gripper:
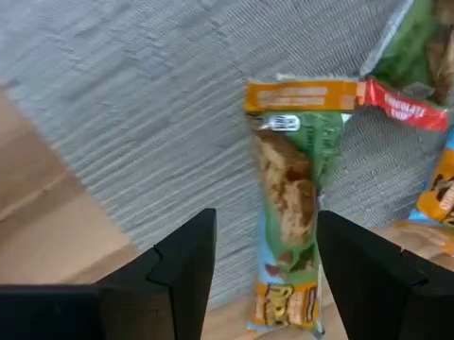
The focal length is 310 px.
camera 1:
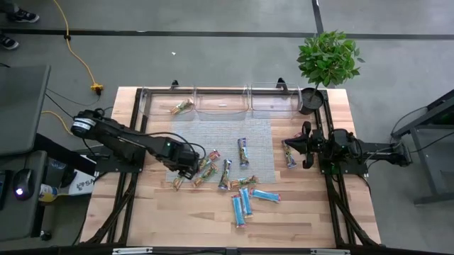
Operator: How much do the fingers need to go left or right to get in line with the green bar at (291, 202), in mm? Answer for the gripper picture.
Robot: 9 mm to the right.
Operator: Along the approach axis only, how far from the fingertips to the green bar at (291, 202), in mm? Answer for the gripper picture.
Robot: The green bar at (291, 202) is 17 mm ahead.
